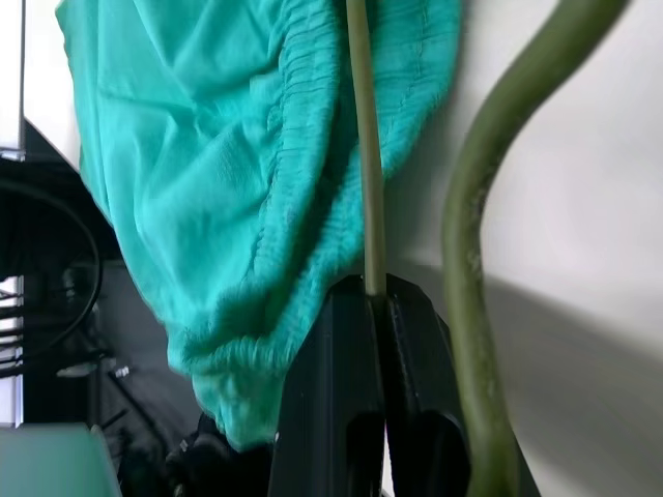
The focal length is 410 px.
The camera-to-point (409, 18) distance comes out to 8.7 cm.
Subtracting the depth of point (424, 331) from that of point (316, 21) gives 2.4 cm.
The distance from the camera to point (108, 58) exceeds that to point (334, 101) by 8.1 cm.
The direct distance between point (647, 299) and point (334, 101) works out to 7.4 cm.
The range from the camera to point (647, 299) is 7.7 cm.
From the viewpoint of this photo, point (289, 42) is 9.6 cm away.
